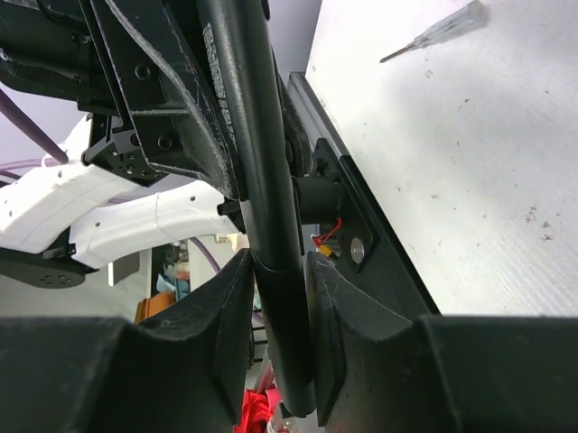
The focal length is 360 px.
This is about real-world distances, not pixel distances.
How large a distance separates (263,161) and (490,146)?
0.209m

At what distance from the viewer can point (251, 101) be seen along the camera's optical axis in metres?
0.091

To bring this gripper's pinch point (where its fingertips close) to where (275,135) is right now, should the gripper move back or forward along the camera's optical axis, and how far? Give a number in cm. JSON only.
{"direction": "back", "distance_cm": 5.4}

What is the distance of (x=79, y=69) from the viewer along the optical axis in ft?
0.680

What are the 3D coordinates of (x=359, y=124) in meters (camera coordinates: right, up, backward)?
(0.085, 0.107, -0.415)

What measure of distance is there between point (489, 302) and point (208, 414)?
0.239 meters

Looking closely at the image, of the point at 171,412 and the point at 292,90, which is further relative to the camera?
the point at 292,90

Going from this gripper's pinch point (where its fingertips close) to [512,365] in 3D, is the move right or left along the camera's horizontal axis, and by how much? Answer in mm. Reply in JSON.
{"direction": "right", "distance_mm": 23}

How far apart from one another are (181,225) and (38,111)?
0.372 metres

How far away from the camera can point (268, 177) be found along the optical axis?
0.320 feet

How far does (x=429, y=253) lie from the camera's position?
30.6 cm

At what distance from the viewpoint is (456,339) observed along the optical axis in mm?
33

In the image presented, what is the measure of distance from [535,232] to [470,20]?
0.149 meters

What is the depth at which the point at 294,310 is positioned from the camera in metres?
0.116

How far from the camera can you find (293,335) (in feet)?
0.386

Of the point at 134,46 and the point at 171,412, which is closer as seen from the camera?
the point at 171,412

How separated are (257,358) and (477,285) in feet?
6.531

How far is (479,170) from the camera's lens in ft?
0.827

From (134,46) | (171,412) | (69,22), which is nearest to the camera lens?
(171,412)

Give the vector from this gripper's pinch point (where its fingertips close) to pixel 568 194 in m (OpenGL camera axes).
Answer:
(0.158, 0.030, -0.045)

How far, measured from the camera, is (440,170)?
0.290 meters

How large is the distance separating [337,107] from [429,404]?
47.0 cm

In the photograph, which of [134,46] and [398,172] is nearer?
[134,46]

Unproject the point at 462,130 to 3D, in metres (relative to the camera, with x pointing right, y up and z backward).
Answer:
(0.132, 0.064, -0.265)

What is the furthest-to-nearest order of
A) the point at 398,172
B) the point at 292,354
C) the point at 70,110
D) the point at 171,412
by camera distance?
the point at 70,110, the point at 398,172, the point at 292,354, the point at 171,412

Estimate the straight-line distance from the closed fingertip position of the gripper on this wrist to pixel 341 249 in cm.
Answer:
31.4

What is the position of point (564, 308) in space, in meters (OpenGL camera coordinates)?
(0.157, -0.052, -0.199)
